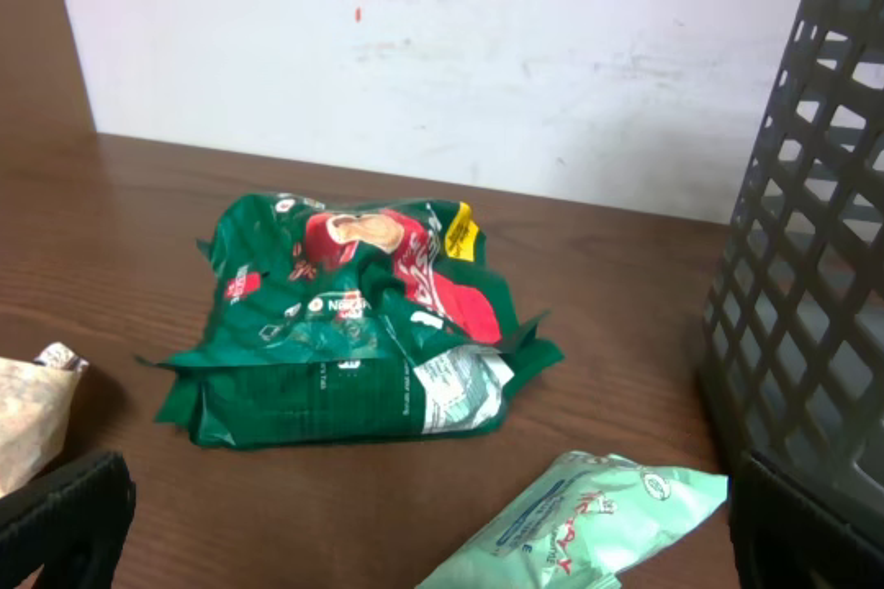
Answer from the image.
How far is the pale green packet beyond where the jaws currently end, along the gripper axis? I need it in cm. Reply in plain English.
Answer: About 8.4 centimeters.
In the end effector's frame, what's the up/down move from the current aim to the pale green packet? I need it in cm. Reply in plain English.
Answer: Target offset 10.1 centimeters down.
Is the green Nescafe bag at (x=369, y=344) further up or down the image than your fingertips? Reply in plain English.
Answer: The green Nescafe bag at (x=369, y=344) is further up in the image.
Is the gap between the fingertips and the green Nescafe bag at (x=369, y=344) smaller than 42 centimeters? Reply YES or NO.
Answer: YES.
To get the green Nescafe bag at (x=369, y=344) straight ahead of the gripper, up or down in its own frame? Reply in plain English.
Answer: Move the gripper down.
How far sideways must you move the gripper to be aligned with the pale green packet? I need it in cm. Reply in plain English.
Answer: Around 8.8 centimeters right.
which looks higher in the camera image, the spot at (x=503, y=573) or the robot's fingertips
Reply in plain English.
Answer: The robot's fingertips are higher in the camera image.
